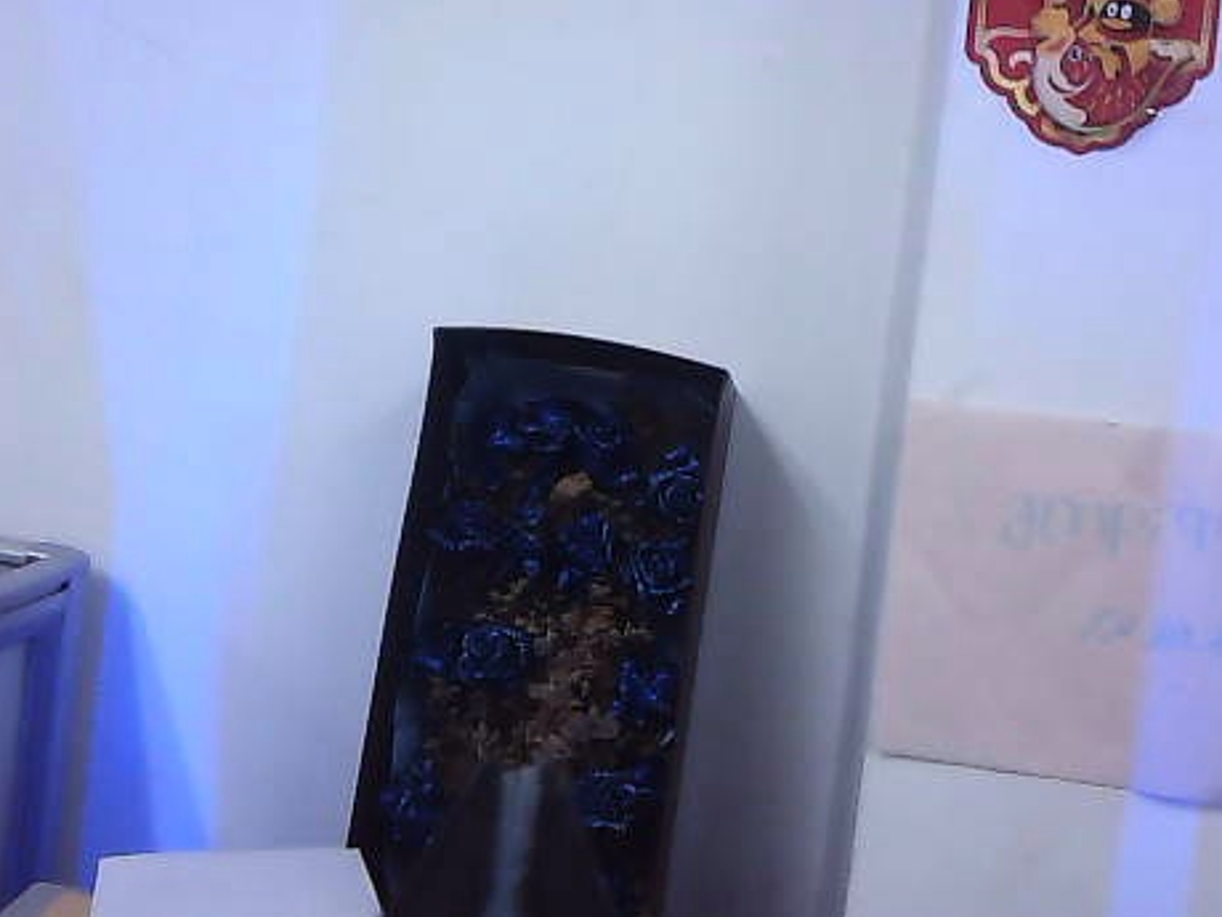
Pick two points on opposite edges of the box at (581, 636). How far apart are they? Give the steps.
Real size: about 21.4 cm
Edges: (388, 607), (693, 653)
Size in pixels = sqrt((693 - 388)^2 + (653 - 607)^2) = 308 px
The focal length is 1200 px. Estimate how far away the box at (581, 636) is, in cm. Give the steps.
Distance = focal length * real size / size in pixels = 1200 * 21.4 / 308 = 83.4 cm
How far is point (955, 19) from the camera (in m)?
0.739
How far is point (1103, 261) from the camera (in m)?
0.718
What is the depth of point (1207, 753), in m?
0.704
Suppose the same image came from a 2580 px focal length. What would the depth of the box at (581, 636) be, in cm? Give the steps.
Distance = focal length * real size / size in pixels = 2580 * 21.4 / 308 = 179.3 cm
